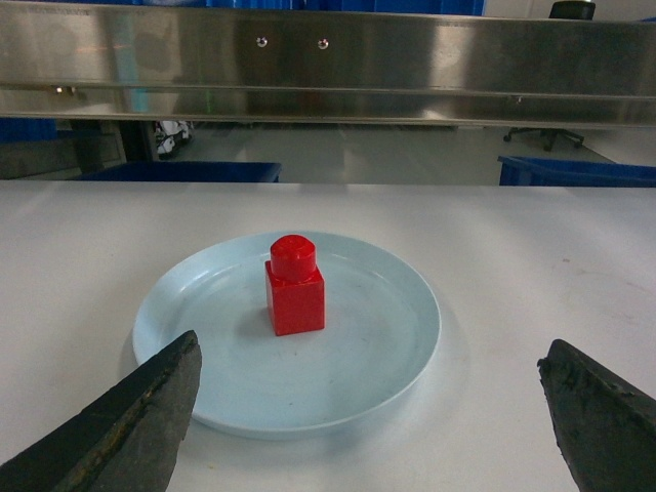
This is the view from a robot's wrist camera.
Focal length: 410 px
**Need the farther of the pale blue round plate @ 391,350 and the surface at 66,33 from the camera. Reply in plain English.**
That's the surface at 66,33.

**Determine whether the red plastic brick @ 295,287 is positioned at a distance of less than 20 centimetres from the camera. Reply YES or NO.**
NO.

**What depth would a depth sensor at the camera report for the surface at 244,463 (centimetres)? Reply in plain English.**
Looks like 20 centimetres.

**The surface at 464,362: less than 43 centimetres from camera? Reply YES or NO.**
YES.

**Distance to the surface at 187,218 exceeds distance to the surface at 30,420 by how much (centimetres)? Reply in plain English.**
20 centimetres, approximately.

**Say the depth of the surface at 363,260. Answer in centimetres. Reply in plain English.**
I'd say 32 centimetres.

**Tell me the distance from the viewpoint to the surface at 388,450. Answer in centimetres. Reply in plain English.**
About 20 centimetres from the camera.

**Measure the red plastic brick @ 295,287 to the pale blue round plate @ 391,350, straight line. Answer in centimetres. Reply in plain English.**
approx 7 centimetres

